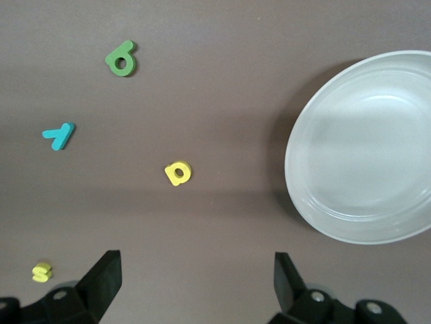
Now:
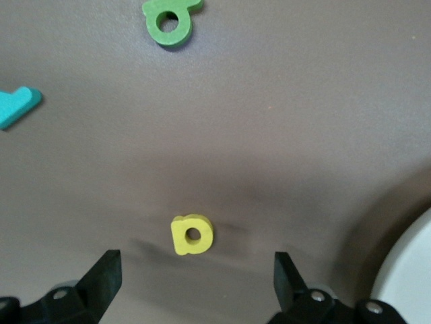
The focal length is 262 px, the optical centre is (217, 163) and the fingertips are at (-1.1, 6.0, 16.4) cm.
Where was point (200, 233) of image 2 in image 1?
[182, 170]
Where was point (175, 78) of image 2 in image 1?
[137, 90]
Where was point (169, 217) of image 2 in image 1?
[162, 167]
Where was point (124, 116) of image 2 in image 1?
[119, 120]
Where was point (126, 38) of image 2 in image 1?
[103, 79]
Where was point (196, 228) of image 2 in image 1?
[179, 168]
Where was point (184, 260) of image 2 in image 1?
[179, 188]
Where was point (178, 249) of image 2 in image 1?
[173, 182]
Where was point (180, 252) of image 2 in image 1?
[175, 184]
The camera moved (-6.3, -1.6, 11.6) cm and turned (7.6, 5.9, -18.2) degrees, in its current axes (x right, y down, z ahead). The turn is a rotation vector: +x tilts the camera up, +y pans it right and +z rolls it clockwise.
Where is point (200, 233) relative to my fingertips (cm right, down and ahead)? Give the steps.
Same point in image 1: (182, 170)
Lens distortion: small
With the camera's turn undone = (182, 170) rotated by (-7.6, -5.9, 18.2) degrees = (148, 189)
Disparity in x = 148 - 200 = -52 px
Pixels from centre = 148 - 217 = -69 px
Depth = (focal length · move right - pixels from centre · move ahead) / disparity = (262 · (-6.3) - (-69) · 11.6) / (-52) = (-1650.6 - (-800.4)) / (-52) = -850.2 / (-52) = 16.4 cm
Right of the camera = (x - centre x) · depth / focal length = (200 - 217) · 16.4 / 262 = -1.1 cm
Down from the camera = (y - centre y) · depth / focal length = (233 - 163) · 16.4 / 262 = 4.4 cm
Offset = (right, down, depth) - fingertips = (-1.1, 4.4, 16.4) - (-1.1, 6.0, 16.4) = (0.0, -1.6, 0.0) cm
Between the fingers? maybe
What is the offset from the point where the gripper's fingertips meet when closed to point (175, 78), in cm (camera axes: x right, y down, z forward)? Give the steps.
Same point in image 1: (137, 90)
Lens distortion: small
With the camera's turn undone = (137, 90) rotated by (-7.6, -5.9, 18.2) degrees = (132, 99)
Disparity in x = 132 - 175 = -43 px
Pixels from centre = 132 - 217 = -85 px
Depth = (focal length · move right - pixels from centre · move ahead) / disparity = (262 · (-6.3) - (-85) · 11.6) / (-43) = (-1650.6 - (-986)) / (-43) = -664.6 / (-43) = 15.5 cm
Right of the camera = (x - centre x) · depth / focal length = (175 - 217) · 15.5 / 262 = -2.5 cm
Down from the camera = (y - centre y) · depth / focal length = (78 - 163) · 15.5 / 262 = -5.0 cm
Offset = (right, down, depth) - fingertips = (-2.5, -5.0, 15.5) - (-1.1, 6.0, 16.4) = (-1.4, -11.0, -0.9) cm
Between the fingers? no
